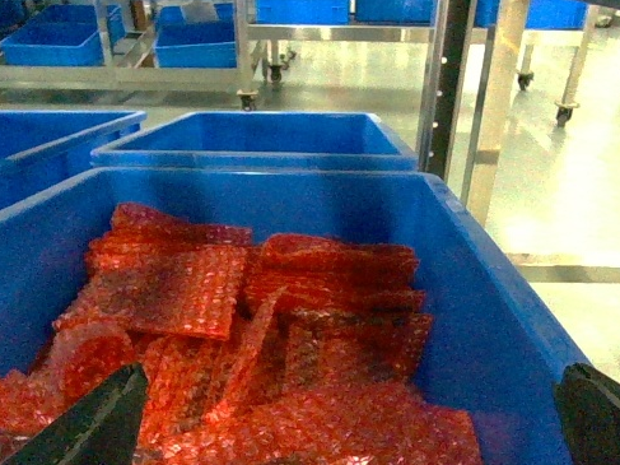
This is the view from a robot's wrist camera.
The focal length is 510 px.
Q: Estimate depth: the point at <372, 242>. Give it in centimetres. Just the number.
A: 52.8
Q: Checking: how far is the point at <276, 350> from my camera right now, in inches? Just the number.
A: 13.8
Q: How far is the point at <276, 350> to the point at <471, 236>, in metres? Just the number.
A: 0.153
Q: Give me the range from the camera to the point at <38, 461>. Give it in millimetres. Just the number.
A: 67
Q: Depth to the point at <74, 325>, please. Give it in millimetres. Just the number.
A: 369
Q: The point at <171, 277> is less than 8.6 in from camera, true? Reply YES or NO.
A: NO
